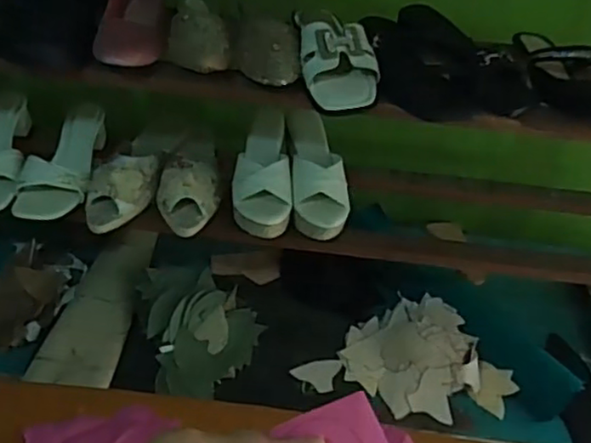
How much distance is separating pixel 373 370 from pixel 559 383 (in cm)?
28.5

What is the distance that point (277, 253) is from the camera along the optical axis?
1.172 meters

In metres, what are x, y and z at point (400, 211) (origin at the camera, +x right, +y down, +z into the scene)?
(0.212, -0.021, 1.333)

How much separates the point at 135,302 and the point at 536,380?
640 millimetres

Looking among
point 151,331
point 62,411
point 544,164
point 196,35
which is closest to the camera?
point 196,35

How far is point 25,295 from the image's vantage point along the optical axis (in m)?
1.022

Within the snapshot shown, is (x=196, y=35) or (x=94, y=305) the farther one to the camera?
(x=94, y=305)

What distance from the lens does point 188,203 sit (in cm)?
88.2

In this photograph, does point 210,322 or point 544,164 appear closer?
point 210,322

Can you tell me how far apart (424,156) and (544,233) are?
37.1 centimetres

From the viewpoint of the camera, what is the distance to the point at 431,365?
1.014 metres

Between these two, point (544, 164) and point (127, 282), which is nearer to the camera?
point (127, 282)

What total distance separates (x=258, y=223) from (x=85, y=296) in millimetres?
323

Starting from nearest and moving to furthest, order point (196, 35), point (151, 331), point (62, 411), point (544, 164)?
1. point (196, 35)
2. point (62, 411)
3. point (151, 331)
4. point (544, 164)

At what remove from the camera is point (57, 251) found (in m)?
1.109

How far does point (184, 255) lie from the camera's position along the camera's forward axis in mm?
1180

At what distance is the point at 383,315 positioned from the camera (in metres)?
1.095

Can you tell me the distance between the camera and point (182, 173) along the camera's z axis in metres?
0.893

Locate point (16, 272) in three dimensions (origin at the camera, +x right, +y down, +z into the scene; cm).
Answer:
(-45.3, 8.3, 102.2)

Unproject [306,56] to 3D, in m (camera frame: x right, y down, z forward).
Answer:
(0.012, -0.195, 0.764)

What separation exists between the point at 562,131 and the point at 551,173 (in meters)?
0.376

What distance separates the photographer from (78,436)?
0.813 m

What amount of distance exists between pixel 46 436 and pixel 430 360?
571 millimetres
